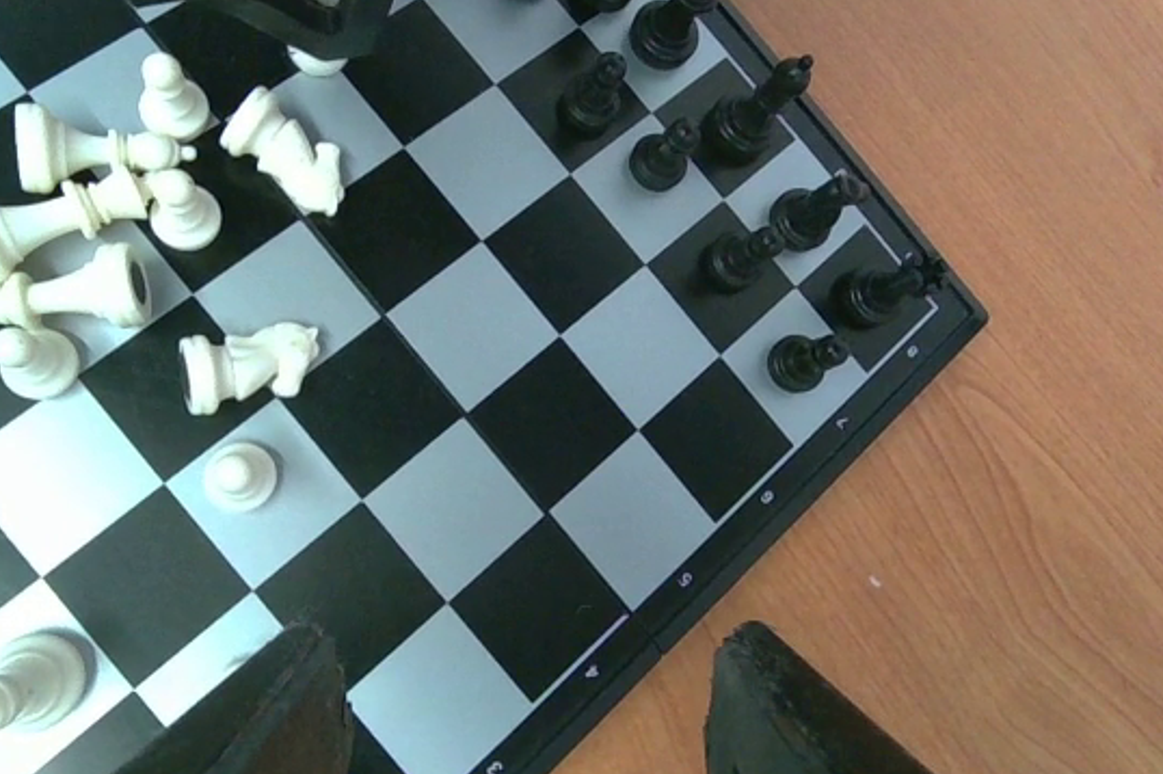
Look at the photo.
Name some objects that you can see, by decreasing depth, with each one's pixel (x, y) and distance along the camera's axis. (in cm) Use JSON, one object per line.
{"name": "black chess piece", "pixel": [863, 299], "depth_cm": 23.4}
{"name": "black chess piece", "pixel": [736, 128], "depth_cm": 23.3}
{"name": "black chess piece", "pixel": [805, 219], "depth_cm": 22.8}
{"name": "black chess piece", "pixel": [731, 262], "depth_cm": 22.5}
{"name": "black chess piece", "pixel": [798, 364], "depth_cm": 22.3}
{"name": "black chess piece", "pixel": [591, 100], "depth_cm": 22.3}
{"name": "white chess piece", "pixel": [171, 104], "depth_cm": 19.7}
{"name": "white chess piece", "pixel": [279, 357], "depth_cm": 19.4}
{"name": "white chess piece", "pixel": [184, 215], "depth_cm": 19.4}
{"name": "white chess piece", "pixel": [241, 476], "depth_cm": 19.0}
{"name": "white chess piece", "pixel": [50, 150], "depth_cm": 18.4}

